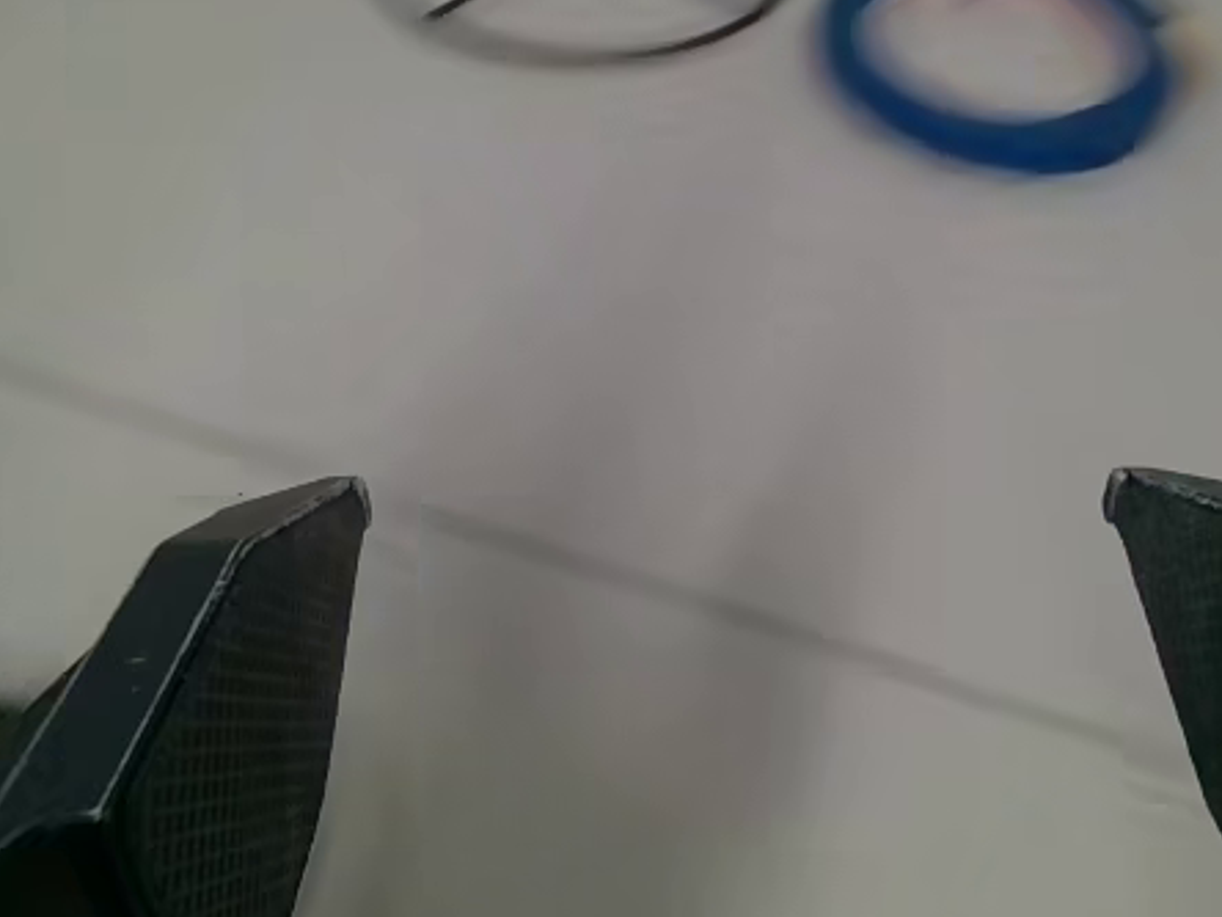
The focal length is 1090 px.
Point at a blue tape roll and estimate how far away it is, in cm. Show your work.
Location: (1094, 136)
Opposite edges: (824, 24), (1173, 87)
Size in pixels = √((1173 − 824)² + (87 − 24)²) = 355 px
True size ≈ 11.9 cm
Distance from the camera = focal length × true size / size in pixels = 1090 × 11.9 / 355 = 36.5 cm
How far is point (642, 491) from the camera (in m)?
0.263
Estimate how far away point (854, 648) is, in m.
0.239
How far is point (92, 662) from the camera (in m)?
0.066
